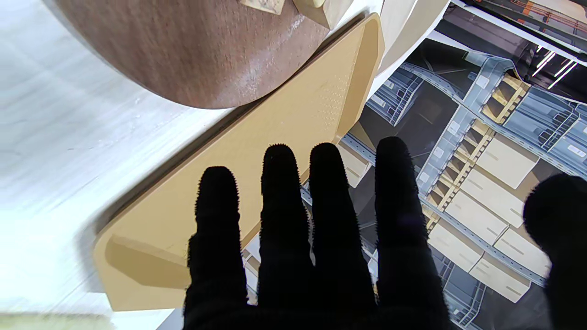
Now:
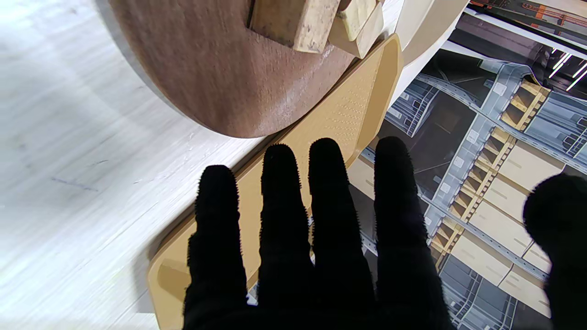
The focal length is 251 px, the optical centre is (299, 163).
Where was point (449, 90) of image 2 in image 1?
[433, 81]
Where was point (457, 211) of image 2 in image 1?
[434, 200]
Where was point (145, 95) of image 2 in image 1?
[72, 47]
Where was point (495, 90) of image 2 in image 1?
[478, 83]
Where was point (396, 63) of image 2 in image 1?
[377, 46]
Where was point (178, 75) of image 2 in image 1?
[104, 23]
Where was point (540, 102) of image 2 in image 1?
[520, 97]
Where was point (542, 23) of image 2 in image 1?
[528, 19]
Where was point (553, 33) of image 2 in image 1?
[538, 30]
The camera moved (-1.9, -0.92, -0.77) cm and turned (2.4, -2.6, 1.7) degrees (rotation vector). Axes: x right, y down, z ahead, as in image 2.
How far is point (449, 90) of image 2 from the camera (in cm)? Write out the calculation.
In image 1: (433, 81)
Lens distortion: small
Without the rotation = (433, 81) rotated by (-2.4, 2.6, -1.7) degrees = (444, 86)
Shift in x = 444 - 449 = -5 px, too small to triangulate
Estimated depth: about 66.1 cm
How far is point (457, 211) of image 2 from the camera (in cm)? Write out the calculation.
In image 1: (434, 200)
Lens distortion: small
Without the rotation = (434, 200) rotated by (-2.4, 2.6, -1.7) degrees = (451, 208)
Shift in x = 451 - 457 = -6 px, too small to triangulate
Estimated depth: about 59.8 cm
